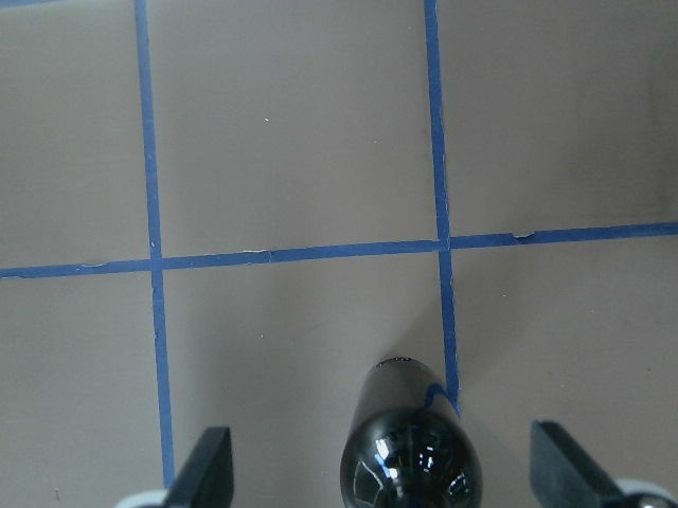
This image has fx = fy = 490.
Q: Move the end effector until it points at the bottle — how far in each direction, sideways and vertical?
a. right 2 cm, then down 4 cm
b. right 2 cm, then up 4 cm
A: a
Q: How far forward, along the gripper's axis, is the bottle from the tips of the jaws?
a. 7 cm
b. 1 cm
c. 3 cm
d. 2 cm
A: a
